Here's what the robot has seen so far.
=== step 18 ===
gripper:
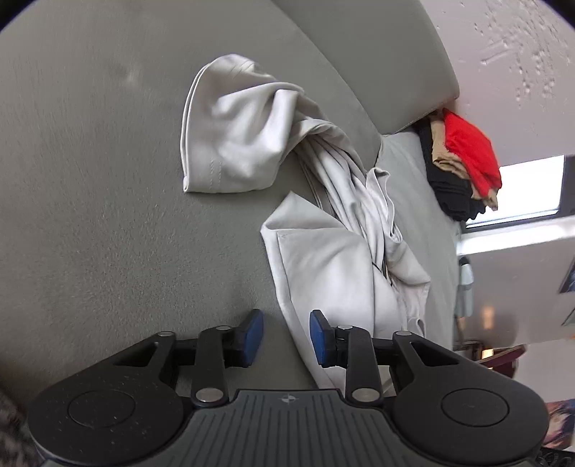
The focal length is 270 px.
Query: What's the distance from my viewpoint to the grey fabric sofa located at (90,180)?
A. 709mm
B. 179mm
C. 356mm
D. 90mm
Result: D
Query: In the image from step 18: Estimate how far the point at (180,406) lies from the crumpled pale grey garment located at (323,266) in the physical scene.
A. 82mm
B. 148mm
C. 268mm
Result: B
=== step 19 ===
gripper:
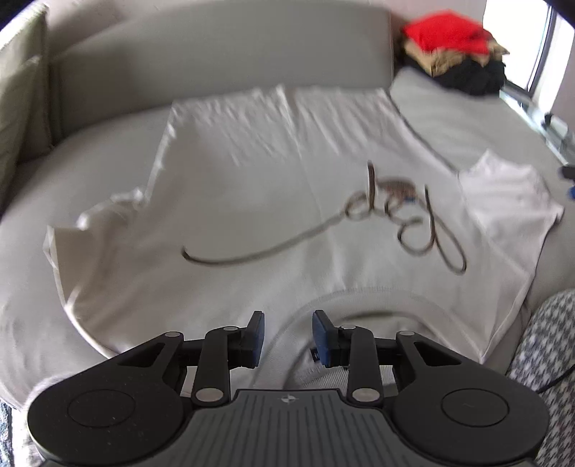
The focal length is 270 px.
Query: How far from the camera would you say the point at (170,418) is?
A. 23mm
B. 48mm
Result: B
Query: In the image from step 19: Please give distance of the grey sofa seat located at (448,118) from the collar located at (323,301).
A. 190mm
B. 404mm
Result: B
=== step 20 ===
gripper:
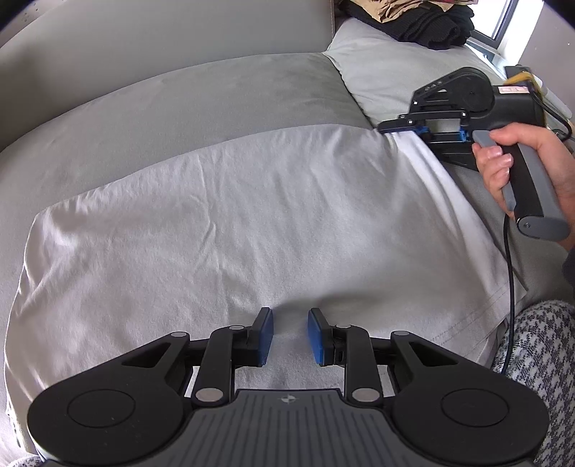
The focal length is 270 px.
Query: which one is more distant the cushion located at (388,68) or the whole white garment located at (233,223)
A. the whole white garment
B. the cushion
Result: B
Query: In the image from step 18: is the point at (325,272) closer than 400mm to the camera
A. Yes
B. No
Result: A
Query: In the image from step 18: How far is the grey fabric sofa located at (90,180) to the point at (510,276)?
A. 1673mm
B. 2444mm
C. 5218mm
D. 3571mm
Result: A
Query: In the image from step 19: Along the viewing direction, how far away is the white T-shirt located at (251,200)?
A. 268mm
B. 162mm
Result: A
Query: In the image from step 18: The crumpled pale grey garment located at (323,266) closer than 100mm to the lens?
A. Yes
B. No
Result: B
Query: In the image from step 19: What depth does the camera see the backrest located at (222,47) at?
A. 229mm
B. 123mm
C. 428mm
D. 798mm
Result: C
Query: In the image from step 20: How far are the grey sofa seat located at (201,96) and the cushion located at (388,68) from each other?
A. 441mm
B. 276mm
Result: B
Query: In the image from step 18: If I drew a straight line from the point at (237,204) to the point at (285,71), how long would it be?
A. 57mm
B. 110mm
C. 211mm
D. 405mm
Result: C
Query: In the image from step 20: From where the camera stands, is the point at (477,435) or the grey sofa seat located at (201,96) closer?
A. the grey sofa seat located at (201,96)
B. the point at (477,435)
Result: B
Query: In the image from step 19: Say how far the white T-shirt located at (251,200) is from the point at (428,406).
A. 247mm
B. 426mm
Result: A
